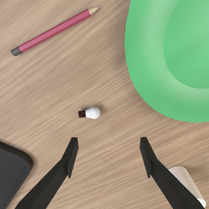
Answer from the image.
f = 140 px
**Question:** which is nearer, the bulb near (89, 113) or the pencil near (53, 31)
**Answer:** the pencil

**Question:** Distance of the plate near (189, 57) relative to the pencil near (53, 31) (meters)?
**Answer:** 0.182m

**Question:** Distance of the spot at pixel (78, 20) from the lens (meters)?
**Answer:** 0.175m

